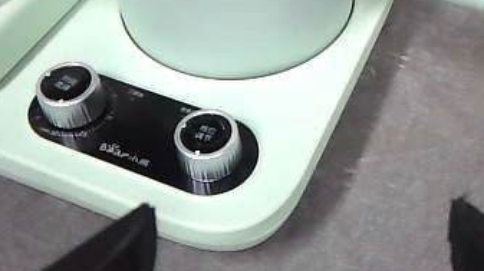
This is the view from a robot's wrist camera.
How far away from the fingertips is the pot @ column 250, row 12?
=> 230 millimetres.
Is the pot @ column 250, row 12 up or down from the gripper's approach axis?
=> Down.
